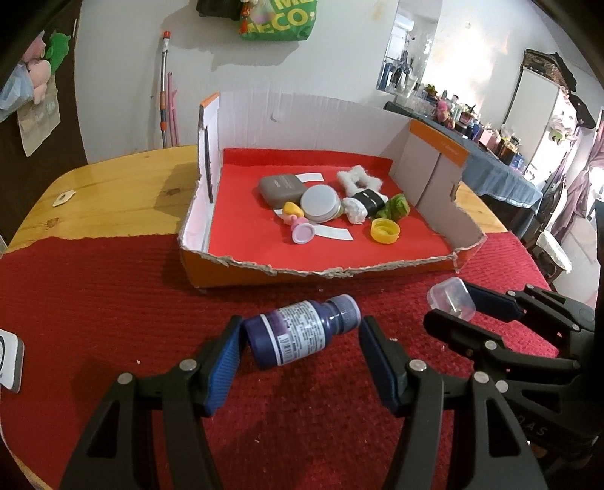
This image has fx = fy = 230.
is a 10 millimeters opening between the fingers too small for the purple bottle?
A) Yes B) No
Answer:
A
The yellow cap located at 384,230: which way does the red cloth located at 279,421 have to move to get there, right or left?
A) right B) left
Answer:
A
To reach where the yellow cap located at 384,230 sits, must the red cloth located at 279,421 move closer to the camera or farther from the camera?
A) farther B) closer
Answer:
A
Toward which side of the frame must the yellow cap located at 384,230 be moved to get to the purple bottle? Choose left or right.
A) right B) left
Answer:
B
